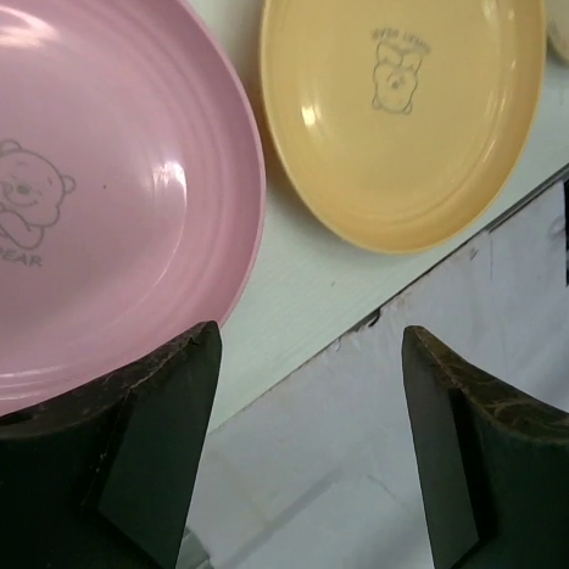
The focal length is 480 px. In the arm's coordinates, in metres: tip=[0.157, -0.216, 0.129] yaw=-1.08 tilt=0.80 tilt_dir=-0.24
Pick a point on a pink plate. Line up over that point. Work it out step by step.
Pink plate: pixel (106, 176)
Going straight down, the gripper lands at: (186, 255)
Error right in the image ≈ -0.032 m
Error up in the image ≈ 0.041 m
Image right, in the arm's axes = (cos(yaw), sin(yaw)) = (cos(-1.08), sin(-1.08)) = (0.471, -0.882)
Image up, in the arm's axes = (-sin(yaw), cos(yaw)) = (0.882, 0.471)
Move = error right × image right + error up × image up = -0.032 × (0.471, -0.882) + 0.041 × (0.882, 0.471) = (0.021, 0.048) m
Goal = tip + move = (0.157, -0.216) + (0.021, 0.048) = (0.178, -0.168) m
Distance to move = √(0.021² + 0.048²) = 0.052 m
Lined up already (within 0.02 m)? 0.052 ≥ 0.02, so no
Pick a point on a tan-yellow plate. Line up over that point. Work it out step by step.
Tan-yellow plate: pixel (401, 88)
Going straight down, the gripper lands at: (186, 255)
Error right in the image ≈ 0.134 m
Error up in the image ≈ 0.083 m
Image right, in the arm's axes = (cos(yaw), sin(yaw)) = (cos(-1.08), sin(-1.08)) = (0.471, -0.882)
Image up, in the arm's axes = (-sin(yaw), cos(yaw)) = (0.882, 0.471)
Move = error right × image right + error up × image up = 0.134 × (0.471, -0.882) + 0.083 × (0.882, 0.471) = (0.136, -0.079) m
Goal = tip + move = (0.157, -0.216) + (0.136, -0.079) = (0.293, -0.295) m
Distance to move = √(0.136² + (-0.079)²) = 0.157 m
Lined up already (within 0.02 m)? 0.157 ≥ 0.02, so no
